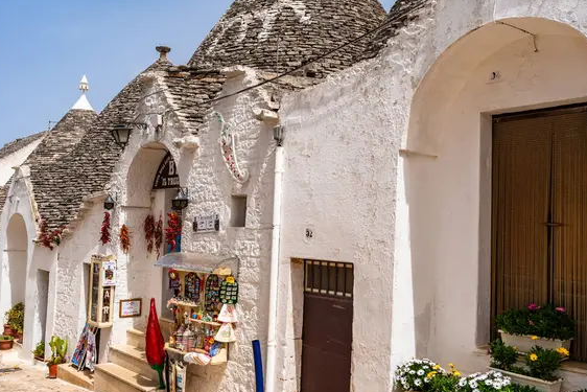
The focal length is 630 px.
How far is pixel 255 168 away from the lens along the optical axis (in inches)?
337

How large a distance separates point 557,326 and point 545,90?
213cm

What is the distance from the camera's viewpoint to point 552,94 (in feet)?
18.6

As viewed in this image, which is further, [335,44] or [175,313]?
[335,44]

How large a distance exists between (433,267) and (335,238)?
113cm

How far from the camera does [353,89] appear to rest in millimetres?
6991

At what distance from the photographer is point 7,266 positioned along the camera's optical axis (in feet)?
55.7

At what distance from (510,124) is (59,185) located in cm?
1270

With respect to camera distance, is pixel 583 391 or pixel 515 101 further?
pixel 515 101

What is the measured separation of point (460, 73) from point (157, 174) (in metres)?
7.47

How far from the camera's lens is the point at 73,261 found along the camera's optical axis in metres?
13.5

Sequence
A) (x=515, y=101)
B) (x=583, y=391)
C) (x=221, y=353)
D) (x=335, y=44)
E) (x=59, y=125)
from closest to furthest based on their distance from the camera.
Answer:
(x=583, y=391)
(x=515, y=101)
(x=221, y=353)
(x=335, y=44)
(x=59, y=125)

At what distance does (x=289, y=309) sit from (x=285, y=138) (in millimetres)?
2156

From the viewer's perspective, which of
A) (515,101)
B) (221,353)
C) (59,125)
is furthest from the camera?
(59,125)

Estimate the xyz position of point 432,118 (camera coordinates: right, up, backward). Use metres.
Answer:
(1.45, 0.81, -6.51)

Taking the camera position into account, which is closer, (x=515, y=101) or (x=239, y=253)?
(x=515, y=101)

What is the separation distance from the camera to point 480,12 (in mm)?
5575

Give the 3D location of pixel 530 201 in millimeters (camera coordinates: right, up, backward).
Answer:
(2275, -50, -6000)

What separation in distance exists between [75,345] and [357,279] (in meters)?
8.50

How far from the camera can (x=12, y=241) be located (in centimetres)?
1710

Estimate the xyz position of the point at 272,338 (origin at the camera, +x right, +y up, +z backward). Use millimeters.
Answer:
(-267, -1773, -7806)

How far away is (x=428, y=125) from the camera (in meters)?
6.47

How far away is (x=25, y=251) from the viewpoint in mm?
17390
